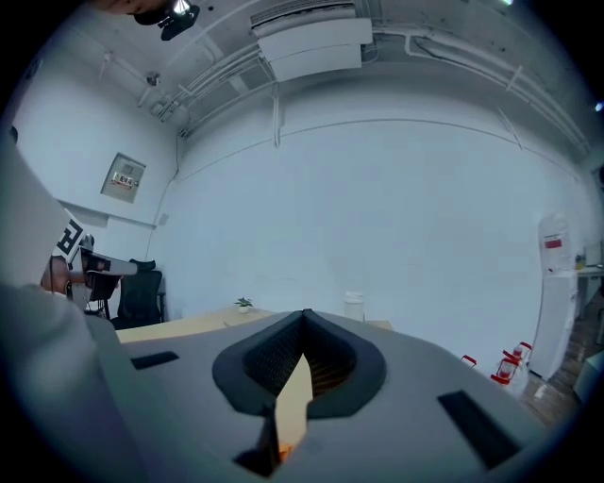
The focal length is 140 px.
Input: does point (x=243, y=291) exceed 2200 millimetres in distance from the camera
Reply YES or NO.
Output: NO
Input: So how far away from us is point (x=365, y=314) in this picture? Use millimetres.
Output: 684
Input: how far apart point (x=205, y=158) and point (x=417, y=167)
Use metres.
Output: 2.062
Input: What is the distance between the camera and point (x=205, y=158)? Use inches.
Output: 53.4
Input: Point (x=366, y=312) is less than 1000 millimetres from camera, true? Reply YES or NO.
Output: YES
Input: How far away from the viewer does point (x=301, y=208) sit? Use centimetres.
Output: 88.6
